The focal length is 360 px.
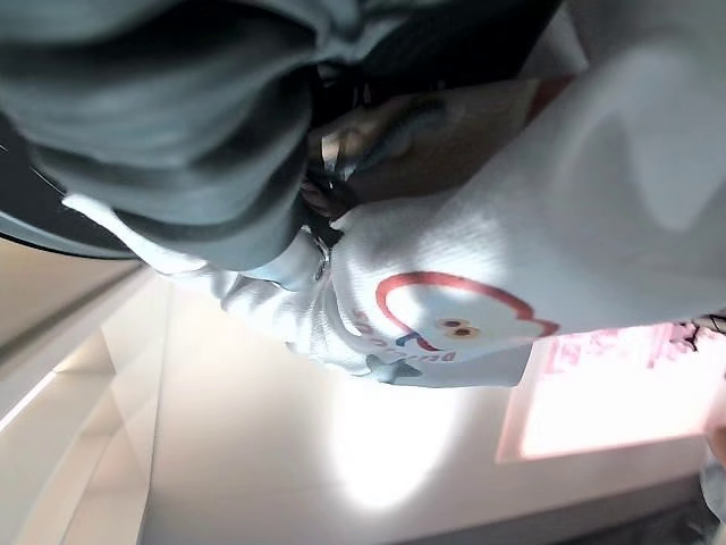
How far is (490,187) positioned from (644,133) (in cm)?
2.9

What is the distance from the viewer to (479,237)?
0.290 feet

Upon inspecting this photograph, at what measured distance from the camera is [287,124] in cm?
7.5

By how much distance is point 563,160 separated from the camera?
74 millimetres

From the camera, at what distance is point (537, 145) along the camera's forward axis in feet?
0.25

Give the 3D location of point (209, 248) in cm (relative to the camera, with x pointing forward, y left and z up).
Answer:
(9.3, 3.5, 1.1)

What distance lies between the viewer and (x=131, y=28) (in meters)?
0.05

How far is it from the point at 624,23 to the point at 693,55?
0.67 inches

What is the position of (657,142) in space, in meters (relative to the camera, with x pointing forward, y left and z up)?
(0.070, -0.061, 0.029)

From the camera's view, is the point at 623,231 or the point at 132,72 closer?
the point at 132,72

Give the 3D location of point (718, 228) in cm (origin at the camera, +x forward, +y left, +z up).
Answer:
(8.8, -9.3, 1.5)

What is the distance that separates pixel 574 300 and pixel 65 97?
114 millimetres

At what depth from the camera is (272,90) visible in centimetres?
7.3

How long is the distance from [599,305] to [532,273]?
0.87 inches

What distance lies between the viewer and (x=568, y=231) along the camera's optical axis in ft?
0.27

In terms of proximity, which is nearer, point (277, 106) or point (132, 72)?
point (132, 72)

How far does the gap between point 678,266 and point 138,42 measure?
0.12 metres

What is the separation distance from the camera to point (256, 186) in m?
0.08

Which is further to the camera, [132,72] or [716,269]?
[716,269]

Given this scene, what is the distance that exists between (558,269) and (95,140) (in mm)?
102

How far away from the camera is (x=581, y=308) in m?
0.10
